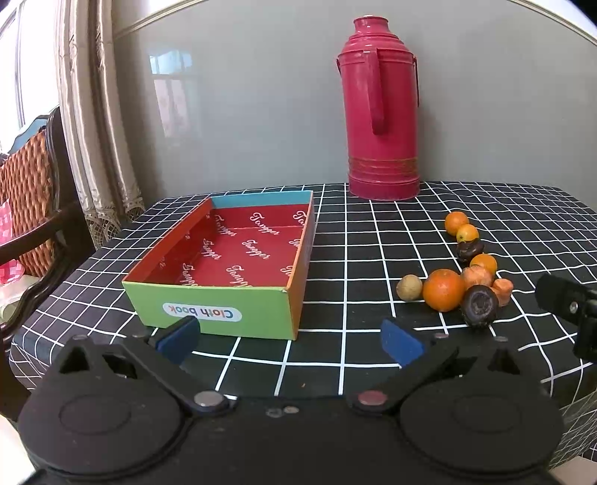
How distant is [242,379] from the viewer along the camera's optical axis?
19.9 centimetres

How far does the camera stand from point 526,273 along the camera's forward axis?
0.252m

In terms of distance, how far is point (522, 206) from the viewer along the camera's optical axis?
0.414 meters

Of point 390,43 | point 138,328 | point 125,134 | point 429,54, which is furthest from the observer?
point 125,134

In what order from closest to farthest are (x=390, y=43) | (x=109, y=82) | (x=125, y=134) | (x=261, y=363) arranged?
(x=261, y=363) < (x=390, y=43) < (x=109, y=82) < (x=125, y=134)

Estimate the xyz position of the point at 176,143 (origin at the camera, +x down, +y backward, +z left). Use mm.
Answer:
(-290, -646, 304)

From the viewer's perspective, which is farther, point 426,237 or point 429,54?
point 429,54

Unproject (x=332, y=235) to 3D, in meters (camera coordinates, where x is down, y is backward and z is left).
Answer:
(-0.026, -0.396, -0.058)

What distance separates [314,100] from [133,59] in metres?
0.529

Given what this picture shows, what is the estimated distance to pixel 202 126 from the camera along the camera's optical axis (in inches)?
24.28

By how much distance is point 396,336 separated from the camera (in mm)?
110

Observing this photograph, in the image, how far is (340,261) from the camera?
0.334m

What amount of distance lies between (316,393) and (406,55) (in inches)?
20.39

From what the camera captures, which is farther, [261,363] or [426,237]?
[426,237]

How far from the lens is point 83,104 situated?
46.7 centimetres

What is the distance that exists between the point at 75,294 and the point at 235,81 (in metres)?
0.554

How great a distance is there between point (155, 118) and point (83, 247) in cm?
43.3

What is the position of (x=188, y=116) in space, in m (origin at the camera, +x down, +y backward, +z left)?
(-0.347, -0.607, 0.261)

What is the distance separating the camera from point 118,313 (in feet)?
0.918

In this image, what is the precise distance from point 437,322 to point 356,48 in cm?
44.1

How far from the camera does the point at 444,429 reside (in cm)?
4.4

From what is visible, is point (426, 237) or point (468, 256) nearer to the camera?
point (468, 256)

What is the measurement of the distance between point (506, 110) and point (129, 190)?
0.997m
